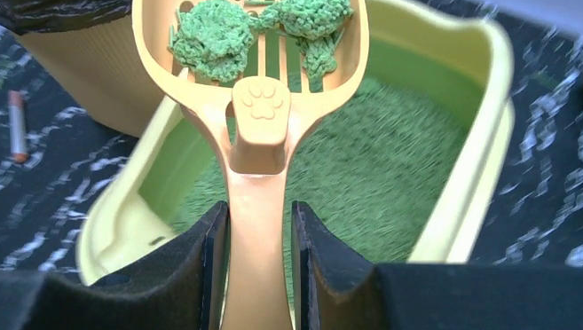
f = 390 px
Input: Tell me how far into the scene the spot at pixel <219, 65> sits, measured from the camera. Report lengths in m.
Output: 0.168 meters
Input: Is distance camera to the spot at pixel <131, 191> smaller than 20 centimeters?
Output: no
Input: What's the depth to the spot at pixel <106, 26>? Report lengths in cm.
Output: 29.0 centimeters
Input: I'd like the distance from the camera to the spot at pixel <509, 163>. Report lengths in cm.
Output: 41.4 centimeters
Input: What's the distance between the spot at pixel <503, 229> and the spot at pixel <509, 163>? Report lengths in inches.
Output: 3.1 inches
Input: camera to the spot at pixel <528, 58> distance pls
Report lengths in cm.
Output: 49.2 centimeters
